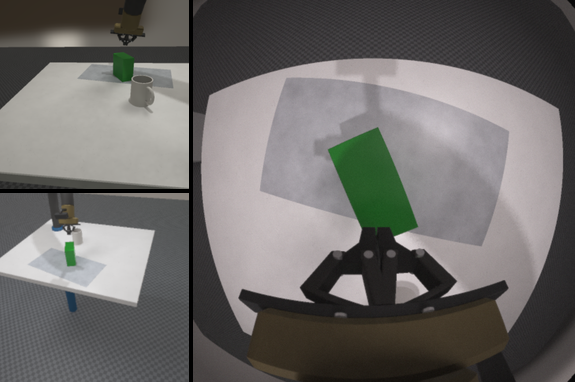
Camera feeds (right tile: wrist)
Seen from the camera, of pixel column 369, row 45 and the box near column 373, row 183 the further one is pixel column 369, row 45.
Comparing pixel column 432, row 42 with pixel column 344, row 80, the object at greater depth is pixel column 432, row 42.
The distance between the camera and pixel column 278, row 114 comes out to 23.1 cm.
Pixel column 554, row 147 is at a depth of 24.8 cm.
In the real scene, pixel column 317, row 256 and the box near column 373, row 183 are separated by 18.9 cm, point to point.
The estimated depth of pixel column 506, row 230 from the camera is 26.4 cm.
The direct distance between pixel column 432, row 42 and pixel column 506, row 230 works out to 152.8 cm.
